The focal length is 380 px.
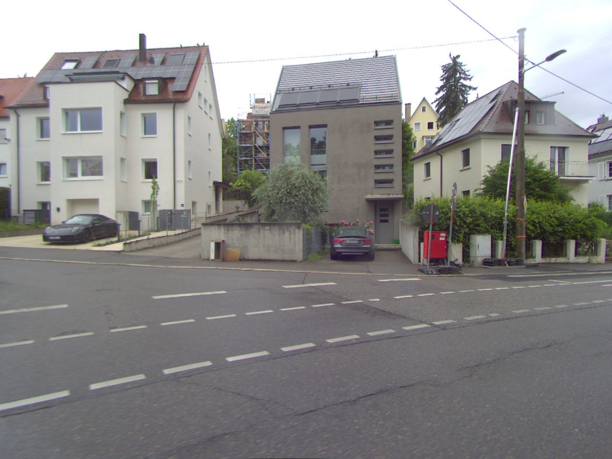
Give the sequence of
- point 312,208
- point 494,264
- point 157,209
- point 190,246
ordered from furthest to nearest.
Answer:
point 157,209, point 312,208, point 190,246, point 494,264

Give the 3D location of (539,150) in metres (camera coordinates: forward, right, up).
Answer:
(28.19, 16.97, 5.54)

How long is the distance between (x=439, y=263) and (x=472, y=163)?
59.7 feet

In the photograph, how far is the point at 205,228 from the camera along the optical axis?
1537cm

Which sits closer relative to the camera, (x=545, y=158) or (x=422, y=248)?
(x=422, y=248)

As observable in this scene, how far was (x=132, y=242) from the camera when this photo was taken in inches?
663

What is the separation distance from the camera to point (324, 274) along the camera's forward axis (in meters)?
10.6

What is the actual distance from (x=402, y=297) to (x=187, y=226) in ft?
57.9

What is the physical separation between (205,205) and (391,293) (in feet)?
81.7

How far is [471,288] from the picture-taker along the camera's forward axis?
905 cm

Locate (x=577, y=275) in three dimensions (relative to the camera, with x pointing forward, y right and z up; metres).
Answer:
(11.98, 8.37, -1.36)

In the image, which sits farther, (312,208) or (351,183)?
(351,183)

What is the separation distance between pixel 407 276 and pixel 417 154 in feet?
89.5

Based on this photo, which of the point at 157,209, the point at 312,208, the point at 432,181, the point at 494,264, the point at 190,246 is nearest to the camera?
the point at 494,264

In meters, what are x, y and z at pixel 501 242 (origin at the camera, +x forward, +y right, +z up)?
(15.23, 7.71, -0.49)

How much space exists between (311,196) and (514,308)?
42.2 ft

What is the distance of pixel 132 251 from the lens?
15.1 meters

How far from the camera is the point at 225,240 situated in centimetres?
1530

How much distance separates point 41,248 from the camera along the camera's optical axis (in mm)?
14663

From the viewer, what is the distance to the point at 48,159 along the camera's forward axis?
2419 centimetres

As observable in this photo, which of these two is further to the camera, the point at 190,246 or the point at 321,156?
the point at 321,156

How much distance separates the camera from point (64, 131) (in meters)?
24.2

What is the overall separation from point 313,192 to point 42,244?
12176 mm
